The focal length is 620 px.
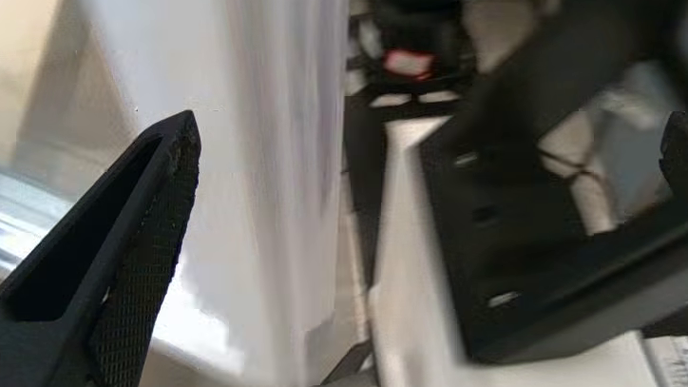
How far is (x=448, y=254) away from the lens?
8.31 inches

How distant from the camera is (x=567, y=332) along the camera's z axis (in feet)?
0.610

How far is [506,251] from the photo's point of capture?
8.04 inches

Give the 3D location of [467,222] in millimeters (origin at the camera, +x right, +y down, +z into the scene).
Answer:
(43, 10, 214)

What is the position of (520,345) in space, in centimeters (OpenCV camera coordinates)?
(5.5, 4.7, 19.1)

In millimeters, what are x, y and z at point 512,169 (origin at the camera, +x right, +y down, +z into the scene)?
(62, -9, 224)

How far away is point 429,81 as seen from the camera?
0.584 metres

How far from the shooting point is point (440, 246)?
215 millimetres

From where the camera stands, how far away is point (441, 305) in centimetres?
21.3

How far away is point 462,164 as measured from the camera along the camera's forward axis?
0.229m

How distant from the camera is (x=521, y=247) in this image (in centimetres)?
20.3

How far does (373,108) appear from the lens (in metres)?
0.595
